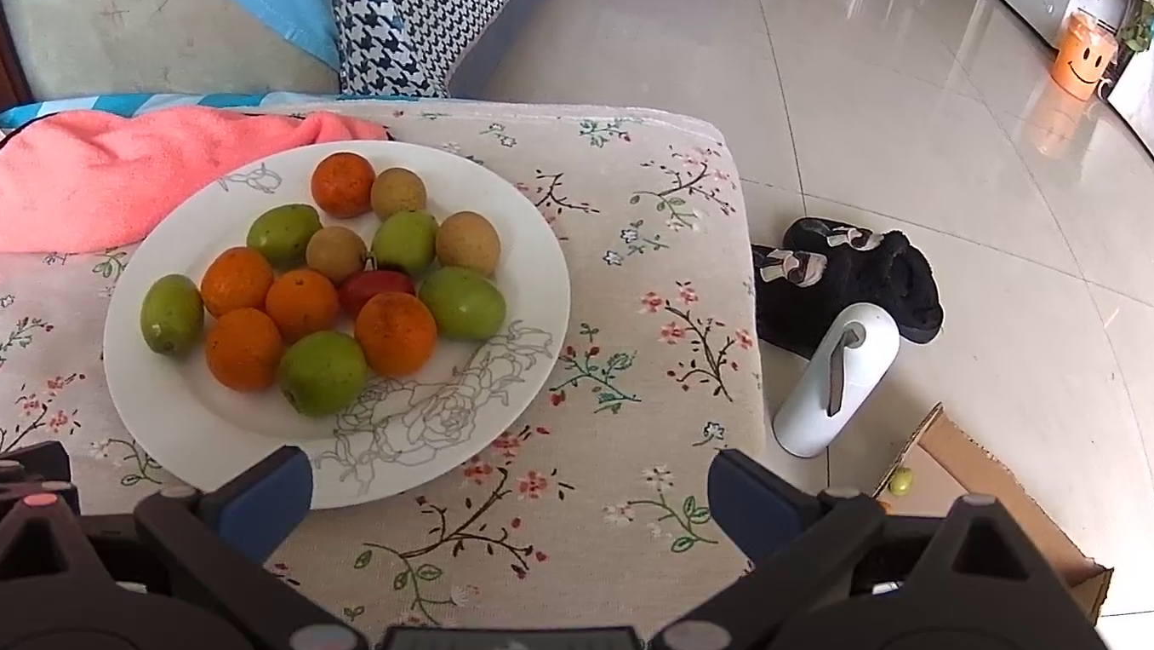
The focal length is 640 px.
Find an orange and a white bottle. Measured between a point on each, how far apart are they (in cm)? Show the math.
Orange: pixel (397, 330), depth ≈ 23.1 cm
White bottle: pixel (859, 345), depth ≈ 47.0 cm
Offset in the image plane ≈ 33.4 cm
Depth offset = 47.0 − 23.1 = 23.9 cm
Total distance = √(offset in the image plane² + depth offset²) = √(33.4² + 23.9²) = 41.1 cm
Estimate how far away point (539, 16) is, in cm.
123.1
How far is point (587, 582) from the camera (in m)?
0.20
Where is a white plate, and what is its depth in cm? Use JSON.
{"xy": [420, 426], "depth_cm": 22.7}
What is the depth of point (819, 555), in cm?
6.9
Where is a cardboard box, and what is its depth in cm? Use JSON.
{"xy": [950, 464], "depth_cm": 55.3}
